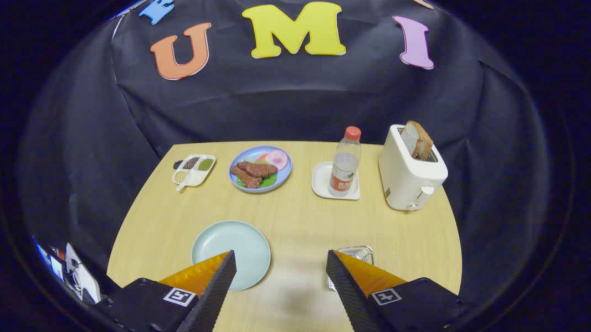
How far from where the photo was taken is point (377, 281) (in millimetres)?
77

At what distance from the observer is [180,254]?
13.50 inches

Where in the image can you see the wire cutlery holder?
[355, 251]

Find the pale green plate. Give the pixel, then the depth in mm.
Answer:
(234,245), 374 mm

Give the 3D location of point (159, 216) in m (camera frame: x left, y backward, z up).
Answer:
(0.442, -0.434, -0.182)

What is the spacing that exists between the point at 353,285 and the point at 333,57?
2.192 feet

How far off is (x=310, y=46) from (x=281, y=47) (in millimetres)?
100

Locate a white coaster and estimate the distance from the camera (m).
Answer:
[321, 183], 0.509 m

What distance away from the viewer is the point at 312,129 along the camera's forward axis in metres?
0.73

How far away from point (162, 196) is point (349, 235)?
62.3 centimetres

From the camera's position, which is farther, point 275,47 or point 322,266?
point 275,47

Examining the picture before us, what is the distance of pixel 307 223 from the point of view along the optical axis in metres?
0.42

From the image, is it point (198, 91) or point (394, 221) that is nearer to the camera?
point (394, 221)

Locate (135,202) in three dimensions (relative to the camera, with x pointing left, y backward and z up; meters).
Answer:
(0.631, -0.473, -0.153)

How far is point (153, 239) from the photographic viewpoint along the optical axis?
0.36 m

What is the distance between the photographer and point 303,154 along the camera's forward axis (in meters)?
0.62

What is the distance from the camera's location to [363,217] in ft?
1.37

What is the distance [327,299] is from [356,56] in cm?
80.2

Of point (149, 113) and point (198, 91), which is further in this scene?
point (149, 113)

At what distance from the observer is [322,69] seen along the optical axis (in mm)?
536
